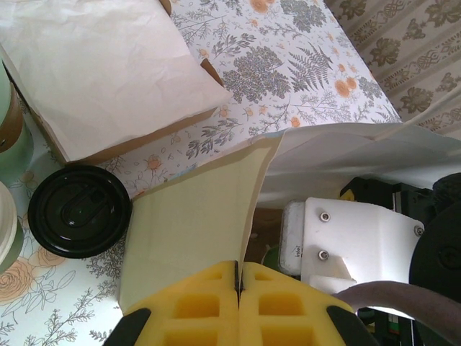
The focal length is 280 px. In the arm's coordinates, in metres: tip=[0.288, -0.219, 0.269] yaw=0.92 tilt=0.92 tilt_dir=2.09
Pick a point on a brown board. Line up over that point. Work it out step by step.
Brown board: pixel (101, 72)
Spot straight below the gripper: (132, 282)
Gap right in the picture ~ -0.065 m
Gap up in the picture ~ 0.221 m
Picture right, in the arm's axes = (cos(yaw), sin(yaw)) = (cos(0.92), sin(0.92)) = (0.606, 0.796)
Picture up, in the arm's axes = (-sin(yaw), cos(yaw)) = (-0.796, 0.606)
Move = gap right * picture right + gap up * picture up = -0.065 * (0.606, 0.796) + 0.221 * (-0.796, 0.606) = (-0.215, 0.082) m
New position = tip + move = (0.288, -0.219) + (-0.215, 0.082) = (0.073, -0.137) m
Distance to move = sqrt((-0.215)**2 + 0.082**2) = 0.230 m
Lined up before the move (within 0.02 m)? 0.230 >= 0.02, so no
